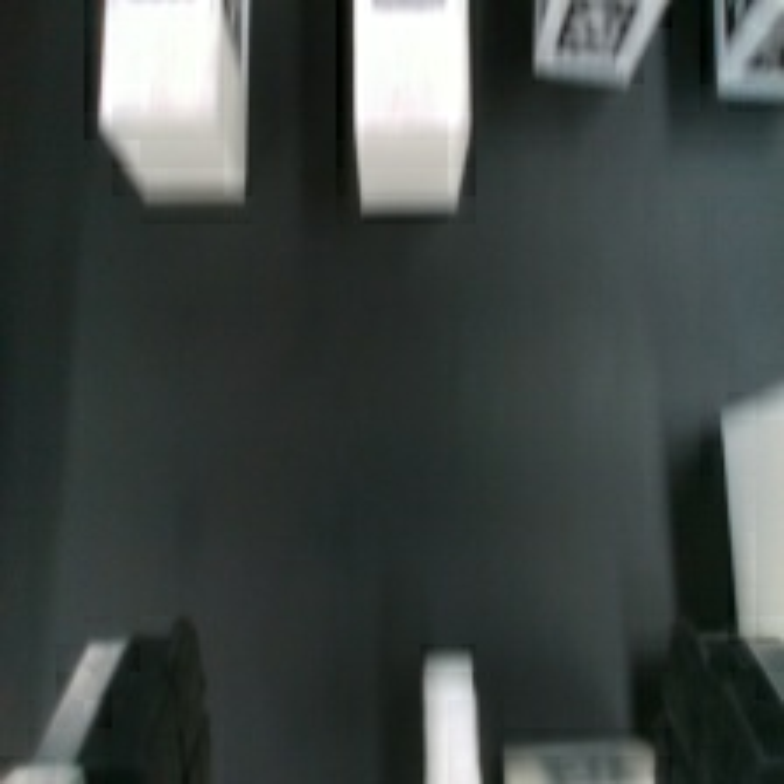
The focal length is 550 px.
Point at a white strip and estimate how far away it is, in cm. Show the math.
Pixel: (449, 719)
Edges: (425, 717), (477, 717)
Span in the image = 477 - 425 = 52 px
True span: about 1.3 cm
Depth = focal length * true span / span in the image = 550 * 1.3 / 52 = 13.8 cm
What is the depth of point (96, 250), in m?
0.169
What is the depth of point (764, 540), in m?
0.149
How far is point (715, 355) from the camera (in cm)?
16.9
